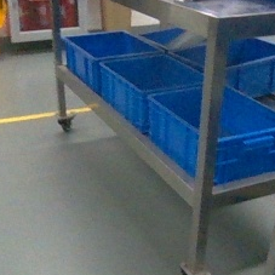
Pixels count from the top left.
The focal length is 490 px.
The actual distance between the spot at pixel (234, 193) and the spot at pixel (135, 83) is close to 92 centimetres.
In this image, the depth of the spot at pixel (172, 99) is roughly 179 centimetres.
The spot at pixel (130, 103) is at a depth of 188 centimetres.
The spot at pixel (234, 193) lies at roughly 145 centimetres from the camera.
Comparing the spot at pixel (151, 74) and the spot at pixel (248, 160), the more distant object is the spot at pixel (151, 74).
